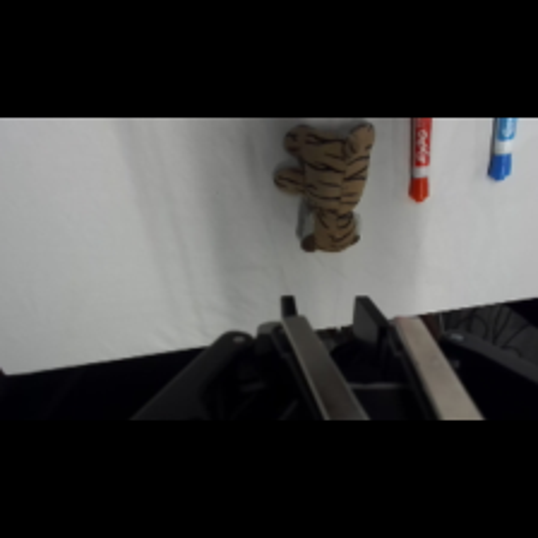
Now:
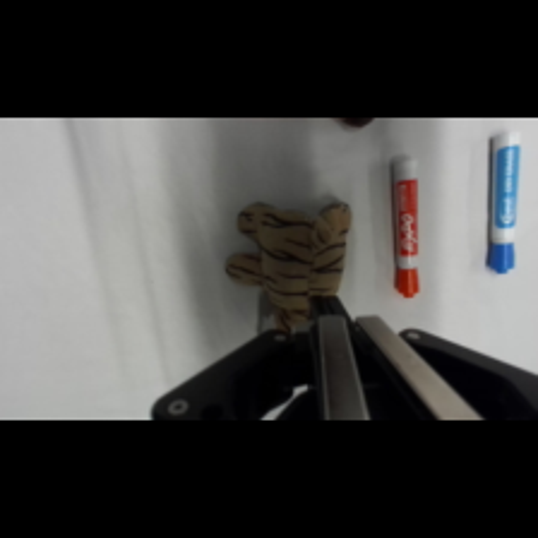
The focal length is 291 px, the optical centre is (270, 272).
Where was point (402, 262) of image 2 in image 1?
[416, 173]
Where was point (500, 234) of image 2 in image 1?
[501, 146]
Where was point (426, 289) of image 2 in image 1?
[435, 194]
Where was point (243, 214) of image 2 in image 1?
[290, 135]
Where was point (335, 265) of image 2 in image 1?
[361, 173]
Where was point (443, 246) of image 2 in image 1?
[451, 158]
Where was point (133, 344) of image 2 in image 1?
[206, 242]
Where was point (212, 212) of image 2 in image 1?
[264, 135]
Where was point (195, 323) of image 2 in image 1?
[251, 225]
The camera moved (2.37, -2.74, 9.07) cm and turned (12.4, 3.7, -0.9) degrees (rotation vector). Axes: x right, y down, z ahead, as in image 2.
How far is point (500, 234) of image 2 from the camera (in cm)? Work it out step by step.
Same point in image 1: (501, 146)
Lens distortion: small
Corrected for the turn = (501, 146) rotated by (-12.4, -3.7, 0.9) degrees = (460, 222)
Parallax in x = 460 - 500 = -40 px
Pixels from centre = 460 - 270 = 190 px
Depth = (focal length · move right - pixels from centre · move ahead) / parallax = (291 · 2.37 - 190 · 9.07) / (-40) = (689.67 - 1723.3) / (-40) = -1033.63 / (-40) = 25.8 cm
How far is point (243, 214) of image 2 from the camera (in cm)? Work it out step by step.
Same point in image 1: (290, 135)
Lens distortion: small
Corrected for the turn = (290, 135) rotated by (-12.4, -3.7, 0.9) degrees = (272, 206)
Parallax in x = 272 - 243 = 29 px
Pixels from centre = 272 - 270 = 2 px
Depth = (focal length · move right - pixels from centre · move ahead) / parallax = (291 · 2.37 - 2 · 9.07) / 29 = (689.67 - 18.14) / 29 = 671.53 / 29 = 23.2 cm
